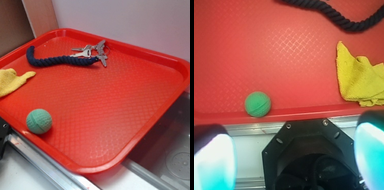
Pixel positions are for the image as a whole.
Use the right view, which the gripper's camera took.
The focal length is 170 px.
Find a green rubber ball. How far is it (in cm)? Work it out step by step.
Location: (258, 104)
Edges: (245, 104), (271, 104)
Apparent size = 271 - 245 = 26 px
Actual size ≈ 3.9 cm
Depth = focal length × actual size / apparent size = 170 × 3.9 / 26 = 25.5 cm
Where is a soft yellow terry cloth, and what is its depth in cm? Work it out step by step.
Location: (365, 79)
Edges: (354, 101), (372, 65)
Apparent size = √((372 - 354)² + (101 - 65)²) = 40 px
Actual size ≈ 6.5 cm
Depth = focal length × actual size / apparent size = 170 × 6.5 / 40 = 27.6 cm
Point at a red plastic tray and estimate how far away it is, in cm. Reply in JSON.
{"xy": [223, 42], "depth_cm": 29.2}
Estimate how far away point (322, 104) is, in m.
0.292
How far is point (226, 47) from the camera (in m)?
0.292
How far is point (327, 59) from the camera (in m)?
0.298
